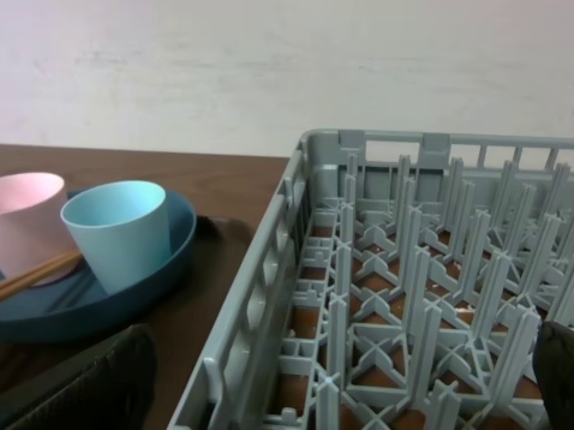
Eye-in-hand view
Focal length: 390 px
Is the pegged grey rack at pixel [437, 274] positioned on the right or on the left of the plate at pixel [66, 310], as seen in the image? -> right
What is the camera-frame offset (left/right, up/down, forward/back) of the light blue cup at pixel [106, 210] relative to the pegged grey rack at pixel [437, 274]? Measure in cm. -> left 29.0 cm / up 5.9 cm / back 3.1 cm
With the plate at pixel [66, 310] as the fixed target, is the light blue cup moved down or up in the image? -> down
